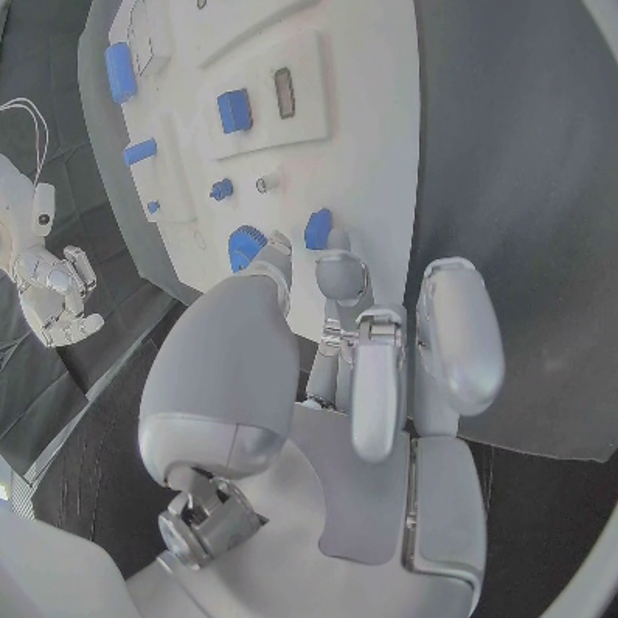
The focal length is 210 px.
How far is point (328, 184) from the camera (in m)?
0.135
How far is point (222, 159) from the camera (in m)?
0.172
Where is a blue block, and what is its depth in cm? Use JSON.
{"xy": [233, 106], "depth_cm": 11.5}
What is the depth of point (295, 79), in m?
0.102
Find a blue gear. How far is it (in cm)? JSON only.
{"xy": [247, 241], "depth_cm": 19.0}
